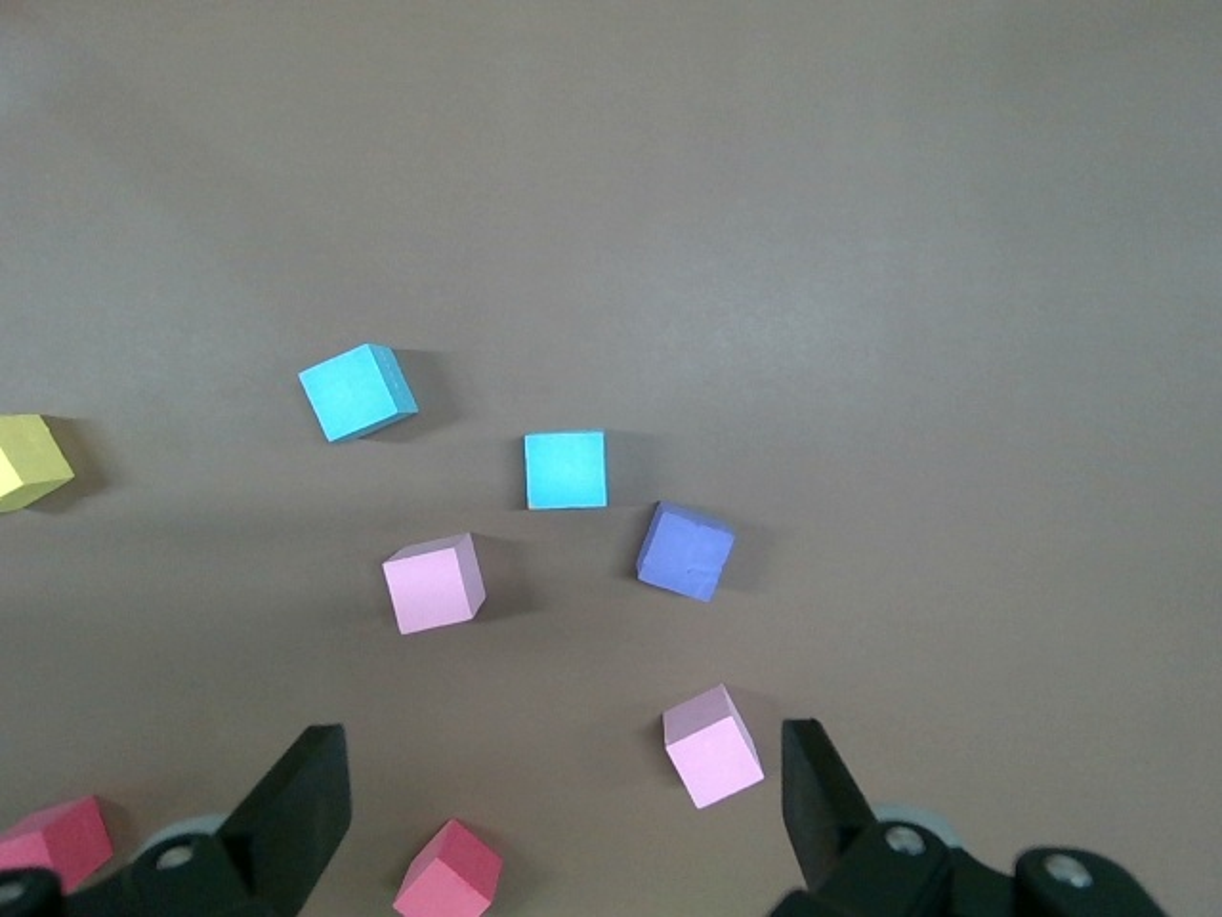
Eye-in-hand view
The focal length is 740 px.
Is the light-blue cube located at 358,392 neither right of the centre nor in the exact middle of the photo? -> yes
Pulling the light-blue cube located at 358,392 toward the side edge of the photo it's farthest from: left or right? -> right
